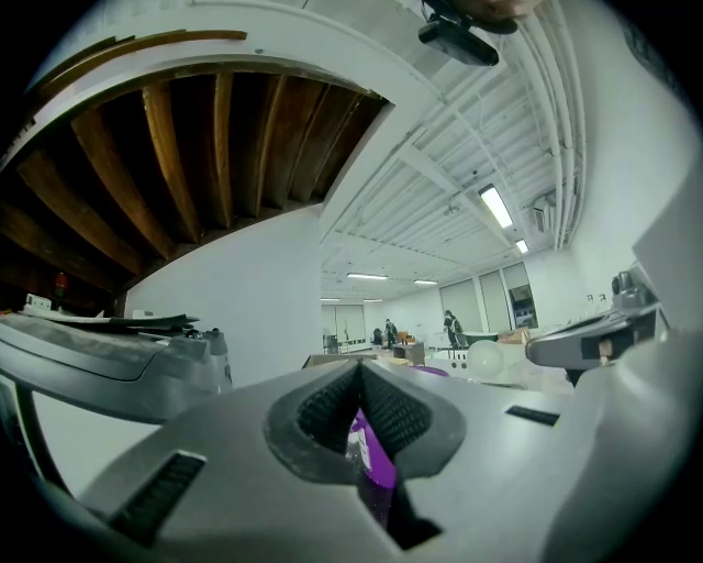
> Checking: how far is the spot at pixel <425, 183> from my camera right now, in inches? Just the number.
67.6
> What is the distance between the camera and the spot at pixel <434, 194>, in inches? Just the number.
74.5
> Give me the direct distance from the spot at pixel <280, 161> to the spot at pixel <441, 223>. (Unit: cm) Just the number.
247.9
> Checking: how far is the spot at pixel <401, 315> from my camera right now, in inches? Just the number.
218.0
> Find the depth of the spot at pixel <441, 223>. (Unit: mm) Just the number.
2490
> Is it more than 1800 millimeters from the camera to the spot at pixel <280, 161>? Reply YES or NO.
NO
